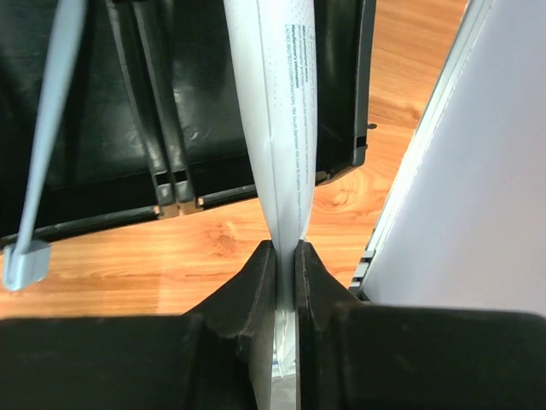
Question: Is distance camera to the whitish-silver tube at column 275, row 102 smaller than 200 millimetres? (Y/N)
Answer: Y

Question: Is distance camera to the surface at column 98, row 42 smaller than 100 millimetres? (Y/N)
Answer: N

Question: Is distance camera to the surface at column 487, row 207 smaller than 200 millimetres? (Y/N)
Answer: N

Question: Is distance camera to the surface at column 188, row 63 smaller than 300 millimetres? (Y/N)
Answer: Y

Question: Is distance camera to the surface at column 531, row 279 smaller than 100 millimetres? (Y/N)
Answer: N

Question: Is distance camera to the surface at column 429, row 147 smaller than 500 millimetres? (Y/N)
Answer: Y

